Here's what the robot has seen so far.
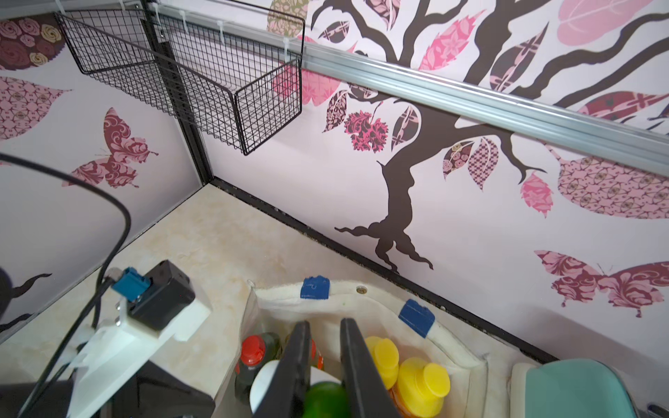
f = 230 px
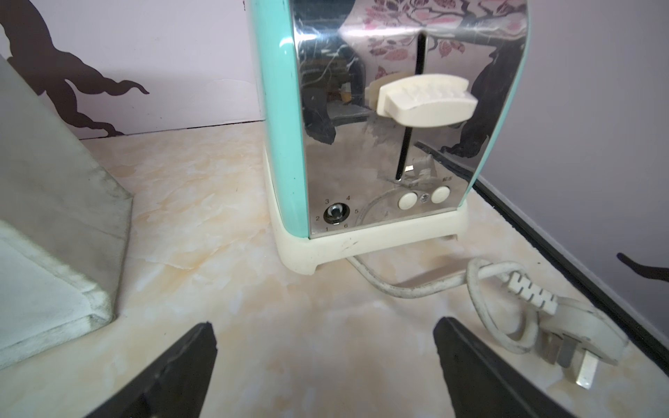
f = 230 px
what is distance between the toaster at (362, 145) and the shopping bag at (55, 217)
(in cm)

22

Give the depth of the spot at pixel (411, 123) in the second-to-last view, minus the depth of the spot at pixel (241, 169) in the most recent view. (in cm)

7

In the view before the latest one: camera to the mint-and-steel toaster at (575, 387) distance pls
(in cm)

35

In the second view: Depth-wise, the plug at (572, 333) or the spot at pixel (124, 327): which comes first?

plug at (572, 333)

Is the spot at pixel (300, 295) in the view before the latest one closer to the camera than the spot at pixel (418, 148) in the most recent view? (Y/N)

N

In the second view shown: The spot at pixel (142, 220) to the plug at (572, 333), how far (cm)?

37

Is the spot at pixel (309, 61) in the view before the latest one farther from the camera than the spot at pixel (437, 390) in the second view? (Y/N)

Y

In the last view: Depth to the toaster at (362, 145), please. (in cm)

15

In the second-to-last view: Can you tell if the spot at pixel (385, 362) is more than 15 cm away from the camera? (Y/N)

Y

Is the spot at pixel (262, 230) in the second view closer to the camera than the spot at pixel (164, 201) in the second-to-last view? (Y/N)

Y

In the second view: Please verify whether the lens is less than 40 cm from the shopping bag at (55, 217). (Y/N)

Y

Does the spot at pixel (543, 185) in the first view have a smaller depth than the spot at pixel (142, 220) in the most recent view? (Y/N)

N

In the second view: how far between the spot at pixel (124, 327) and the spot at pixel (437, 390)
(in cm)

23

